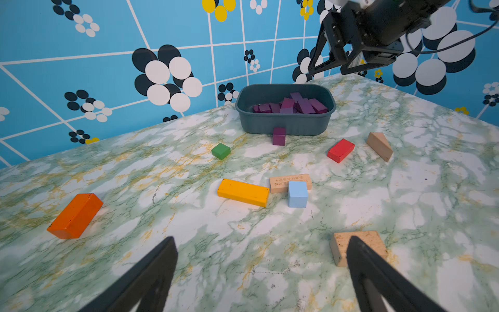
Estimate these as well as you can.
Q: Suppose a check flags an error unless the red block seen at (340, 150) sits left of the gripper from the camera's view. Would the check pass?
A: no
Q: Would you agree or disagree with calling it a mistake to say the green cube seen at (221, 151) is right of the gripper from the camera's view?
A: agree
